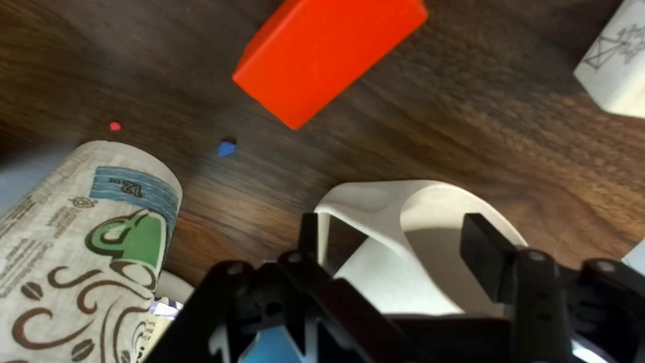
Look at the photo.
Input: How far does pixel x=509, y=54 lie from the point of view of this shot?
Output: Maybe 5.6 inches.
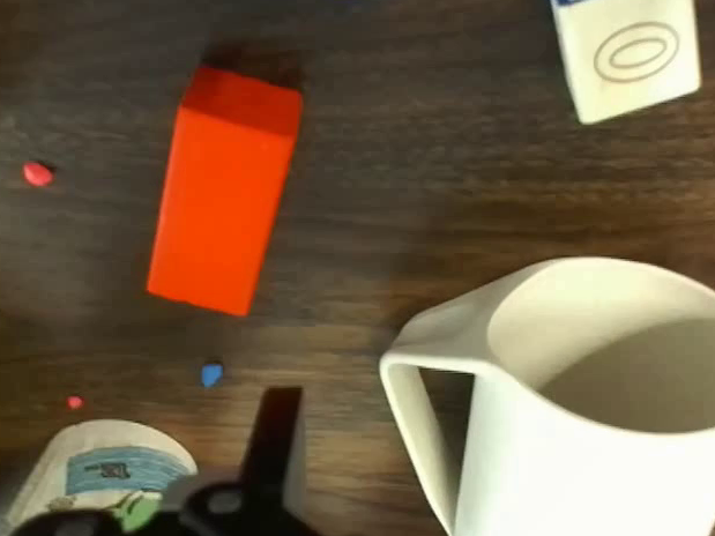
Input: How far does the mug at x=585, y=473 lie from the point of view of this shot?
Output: Maybe 8.5 inches.
